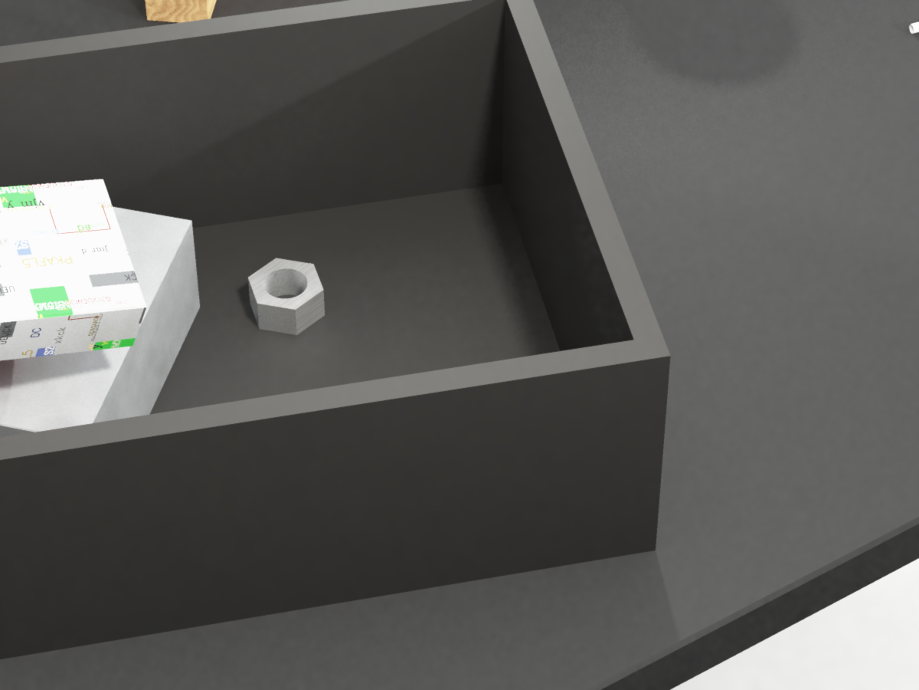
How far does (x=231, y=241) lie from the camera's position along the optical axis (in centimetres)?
131.3

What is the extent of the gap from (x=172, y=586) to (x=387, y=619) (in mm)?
94

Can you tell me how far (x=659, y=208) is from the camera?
1334mm

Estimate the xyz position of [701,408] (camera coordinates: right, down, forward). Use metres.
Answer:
(0.111, 0.029, 1.236)

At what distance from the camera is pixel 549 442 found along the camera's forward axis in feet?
3.644

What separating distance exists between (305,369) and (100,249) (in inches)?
5.88

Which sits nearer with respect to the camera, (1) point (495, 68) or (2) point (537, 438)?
(2) point (537, 438)

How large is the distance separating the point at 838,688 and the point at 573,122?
0.971 meters

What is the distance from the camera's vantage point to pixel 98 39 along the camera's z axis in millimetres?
1237

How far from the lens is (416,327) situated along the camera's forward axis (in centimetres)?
126.9

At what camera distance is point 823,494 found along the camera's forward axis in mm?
1197

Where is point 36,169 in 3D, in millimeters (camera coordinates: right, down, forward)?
(-201, -83, 1273)

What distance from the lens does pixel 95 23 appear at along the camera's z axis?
144.0cm

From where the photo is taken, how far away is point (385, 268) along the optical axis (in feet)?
4.260

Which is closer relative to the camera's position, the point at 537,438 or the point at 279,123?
the point at 537,438

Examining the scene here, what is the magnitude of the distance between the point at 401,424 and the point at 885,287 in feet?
1.037

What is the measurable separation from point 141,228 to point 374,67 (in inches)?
5.40

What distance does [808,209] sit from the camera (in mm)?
1333

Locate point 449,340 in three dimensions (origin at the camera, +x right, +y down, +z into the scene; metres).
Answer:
(-0.005, -0.002, 1.263)

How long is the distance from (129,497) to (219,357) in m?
0.185
